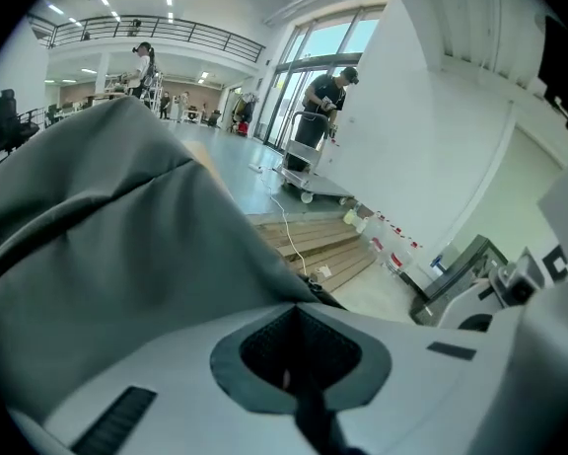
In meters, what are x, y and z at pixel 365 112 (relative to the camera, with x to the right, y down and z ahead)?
(1.164, -1.701, 1.662)

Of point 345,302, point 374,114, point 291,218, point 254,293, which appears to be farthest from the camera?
point 374,114

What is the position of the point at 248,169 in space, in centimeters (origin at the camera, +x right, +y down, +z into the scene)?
(-50.6, -81.0, 197.3)

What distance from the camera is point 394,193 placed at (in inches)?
61.25

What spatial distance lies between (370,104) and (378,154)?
0.82 meters

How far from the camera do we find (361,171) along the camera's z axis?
1.87 m

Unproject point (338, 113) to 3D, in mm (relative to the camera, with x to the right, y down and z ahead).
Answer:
(875, -1876, 1994)

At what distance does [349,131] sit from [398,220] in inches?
59.03

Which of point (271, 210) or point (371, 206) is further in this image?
point (371, 206)

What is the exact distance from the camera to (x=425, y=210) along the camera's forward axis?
1.30 metres

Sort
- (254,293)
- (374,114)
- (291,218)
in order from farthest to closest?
(374,114), (291,218), (254,293)

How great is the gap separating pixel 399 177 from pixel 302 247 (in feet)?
5.04

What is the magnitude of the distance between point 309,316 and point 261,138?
5003 mm

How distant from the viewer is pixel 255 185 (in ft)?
5.28

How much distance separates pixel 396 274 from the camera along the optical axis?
60.42 inches

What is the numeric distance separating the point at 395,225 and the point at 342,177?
1.05 metres

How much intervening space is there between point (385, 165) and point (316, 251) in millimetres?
1494

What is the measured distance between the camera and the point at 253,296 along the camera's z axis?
115 millimetres

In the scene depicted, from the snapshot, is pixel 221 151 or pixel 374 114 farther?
pixel 221 151

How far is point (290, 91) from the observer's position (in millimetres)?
3177

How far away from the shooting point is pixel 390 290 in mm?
1319

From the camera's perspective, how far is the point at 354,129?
185.0 cm
